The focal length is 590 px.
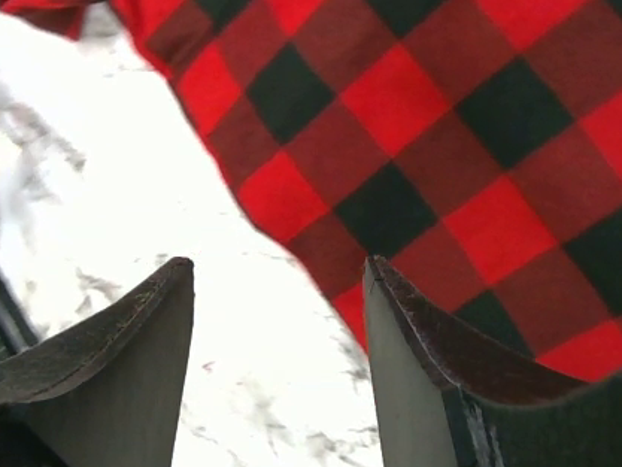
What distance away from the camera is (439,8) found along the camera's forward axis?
0.853ft

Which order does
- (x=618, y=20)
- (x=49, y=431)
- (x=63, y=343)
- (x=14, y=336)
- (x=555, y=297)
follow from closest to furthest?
1. (x=49, y=431)
2. (x=63, y=343)
3. (x=618, y=20)
4. (x=555, y=297)
5. (x=14, y=336)

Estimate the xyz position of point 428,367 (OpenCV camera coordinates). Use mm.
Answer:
(16, 18, 81)

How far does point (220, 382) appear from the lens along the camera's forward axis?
35.5cm

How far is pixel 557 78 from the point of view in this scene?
257mm

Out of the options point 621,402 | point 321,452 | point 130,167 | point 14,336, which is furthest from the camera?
point 14,336

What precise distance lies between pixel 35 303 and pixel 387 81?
29.5cm

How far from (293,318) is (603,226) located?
0.164 m

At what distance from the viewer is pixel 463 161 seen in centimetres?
27.4

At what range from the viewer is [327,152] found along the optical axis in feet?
0.938

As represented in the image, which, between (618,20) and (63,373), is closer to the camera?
(63,373)

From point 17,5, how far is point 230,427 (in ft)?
0.890

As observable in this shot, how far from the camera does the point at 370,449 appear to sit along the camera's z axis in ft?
1.054

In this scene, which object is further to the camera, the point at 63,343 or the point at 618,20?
the point at 618,20

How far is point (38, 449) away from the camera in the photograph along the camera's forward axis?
0.063 metres

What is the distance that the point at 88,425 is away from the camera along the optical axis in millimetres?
78

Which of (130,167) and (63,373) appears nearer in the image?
(63,373)

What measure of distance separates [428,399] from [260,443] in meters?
0.294

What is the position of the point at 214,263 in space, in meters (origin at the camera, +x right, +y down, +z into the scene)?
(-0.057, 0.017, 0.346)

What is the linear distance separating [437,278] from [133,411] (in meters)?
0.214

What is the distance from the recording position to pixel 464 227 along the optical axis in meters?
0.281

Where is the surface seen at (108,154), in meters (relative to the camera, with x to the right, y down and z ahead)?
(-0.130, -0.051, 0.369)

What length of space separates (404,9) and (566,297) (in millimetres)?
150
